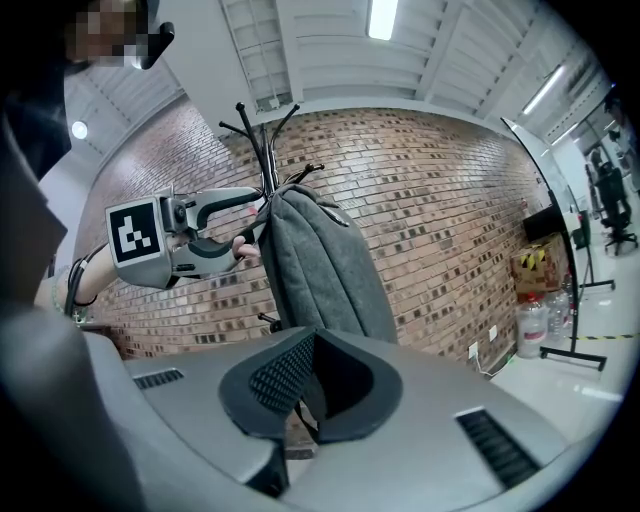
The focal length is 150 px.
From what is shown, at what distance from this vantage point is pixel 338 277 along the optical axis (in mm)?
187

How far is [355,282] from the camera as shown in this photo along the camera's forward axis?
0.195m

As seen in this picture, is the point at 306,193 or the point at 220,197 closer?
the point at 220,197

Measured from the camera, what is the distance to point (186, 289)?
2.378ft

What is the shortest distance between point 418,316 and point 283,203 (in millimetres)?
835

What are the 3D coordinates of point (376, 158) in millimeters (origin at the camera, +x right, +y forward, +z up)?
(381, 882, 645)

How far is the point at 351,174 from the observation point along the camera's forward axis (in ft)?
2.797

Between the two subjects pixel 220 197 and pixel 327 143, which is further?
pixel 327 143

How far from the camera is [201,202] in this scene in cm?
14.9

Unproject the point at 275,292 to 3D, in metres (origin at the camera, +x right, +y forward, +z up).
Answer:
(-0.057, 0.187, -0.049)

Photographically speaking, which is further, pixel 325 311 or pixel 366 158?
pixel 366 158

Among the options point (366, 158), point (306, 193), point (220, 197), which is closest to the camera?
point (220, 197)

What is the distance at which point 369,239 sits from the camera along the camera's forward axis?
76.4cm

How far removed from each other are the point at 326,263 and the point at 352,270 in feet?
0.130

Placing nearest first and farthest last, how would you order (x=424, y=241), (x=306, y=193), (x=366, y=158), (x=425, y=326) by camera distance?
(x=306, y=193), (x=425, y=326), (x=424, y=241), (x=366, y=158)

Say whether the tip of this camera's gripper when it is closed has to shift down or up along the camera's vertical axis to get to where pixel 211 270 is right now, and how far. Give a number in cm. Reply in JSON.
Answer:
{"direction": "up", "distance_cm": 3.8}

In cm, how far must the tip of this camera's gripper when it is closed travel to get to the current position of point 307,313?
5.9

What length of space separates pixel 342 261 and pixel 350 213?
0.655 meters

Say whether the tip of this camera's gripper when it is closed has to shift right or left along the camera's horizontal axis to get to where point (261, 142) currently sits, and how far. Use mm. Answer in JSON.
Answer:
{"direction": "left", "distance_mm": 195}

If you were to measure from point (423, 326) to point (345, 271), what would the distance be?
782mm

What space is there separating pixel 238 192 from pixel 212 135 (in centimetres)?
158.3

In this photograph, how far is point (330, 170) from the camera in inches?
33.86

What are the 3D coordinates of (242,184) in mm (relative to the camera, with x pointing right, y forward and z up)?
(-494, 857, 449)

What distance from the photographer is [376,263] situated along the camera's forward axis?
737 millimetres

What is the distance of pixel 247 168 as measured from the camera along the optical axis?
884 mm

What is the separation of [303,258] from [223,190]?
0.438 feet

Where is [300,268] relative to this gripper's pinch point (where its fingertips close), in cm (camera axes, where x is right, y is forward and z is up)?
(-1.6, 7.2, 3.6)
